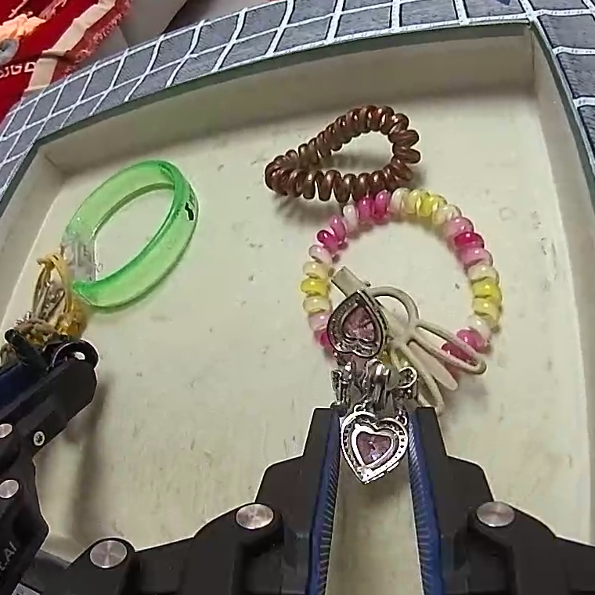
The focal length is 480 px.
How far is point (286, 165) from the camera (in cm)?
18.4
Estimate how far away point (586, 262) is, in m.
0.134
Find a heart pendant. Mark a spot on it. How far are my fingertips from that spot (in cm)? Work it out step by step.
Where the fingertips would meet: at (373, 437), depth ≈ 12.9 cm
Heart pendant: at (372, 441), depth ≈ 12.8 cm
Forward = object depth − fingertip depth = 12.8 − 12.9 = -0.1 cm
Right of the fingertips ≈ 0.0 cm
Down from the fingertips ≈ 0.1 cm
Distance = √(forward² + right² + down²) = √((-0.1)² + 0.0² + 0.1²) = 0.1 cm
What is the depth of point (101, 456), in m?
0.156
